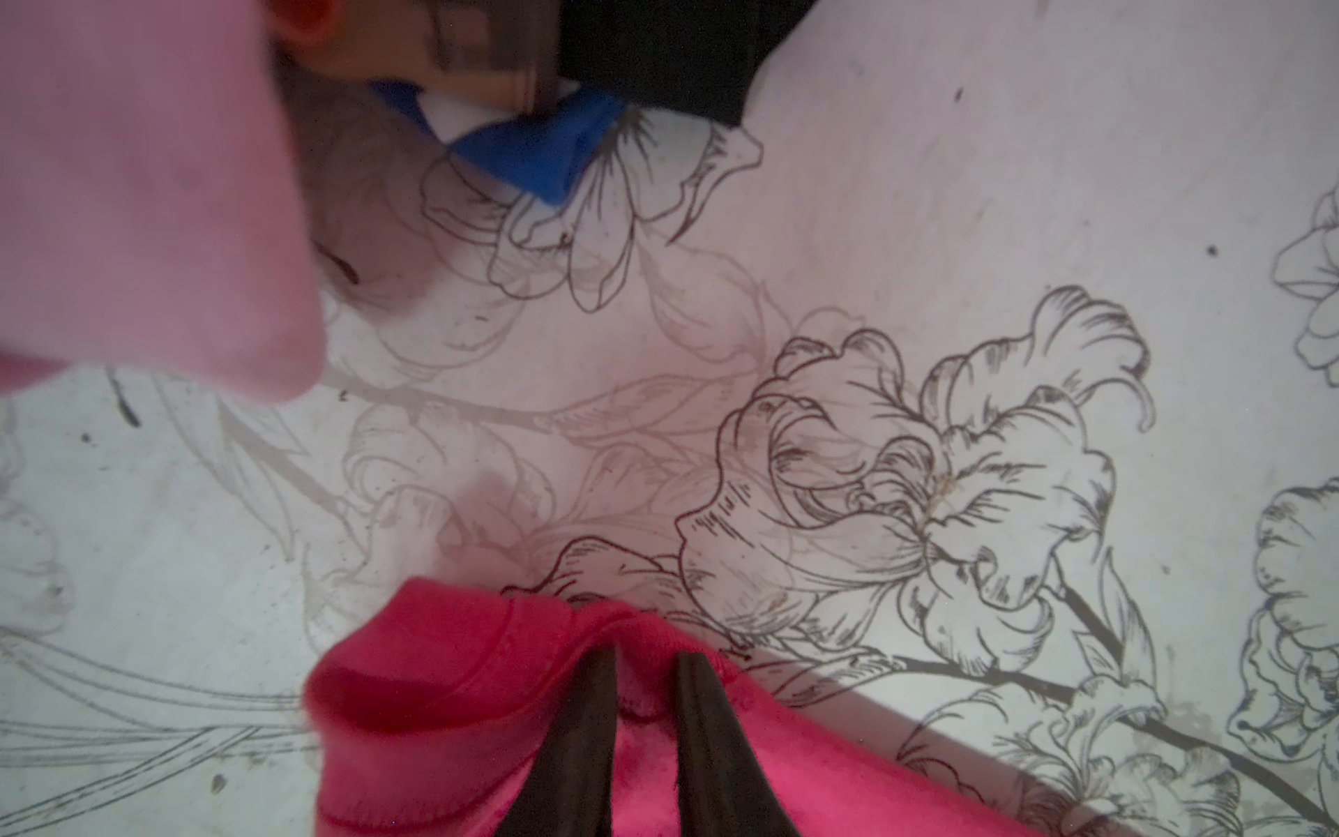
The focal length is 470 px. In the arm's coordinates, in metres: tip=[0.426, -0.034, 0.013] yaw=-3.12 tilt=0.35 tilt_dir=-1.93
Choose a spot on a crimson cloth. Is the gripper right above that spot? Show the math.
Crimson cloth: at (453, 734)
Going straight down, the gripper lands at: (651, 676)
Error right in the picture ≈ -0.034 m
Error up in the picture ≈ 0.004 m
Picture right, in the arm's axes = (cos(yaw), sin(yaw)) = (cos(-3.12), sin(-3.12)) = (-1.000, -0.022)
Picture up, in the arm's axes = (-sin(yaw), cos(yaw)) = (0.022, -1.000)
Move = error right × picture right + error up × picture up = -0.034 × (-1.000, -0.022) + 0.004 × (0.022, -1.000) = (0.034, -0.003) m
Target = tip + move = (0.426, -0.034) + (0.034, -0.003) = (0.460, -0.037) m
Length of the move = √(0.034² + (-0.003)²) = 0.034 m
Lined up (within 0.02 m)? 0.034 ≥ 0.02, so no
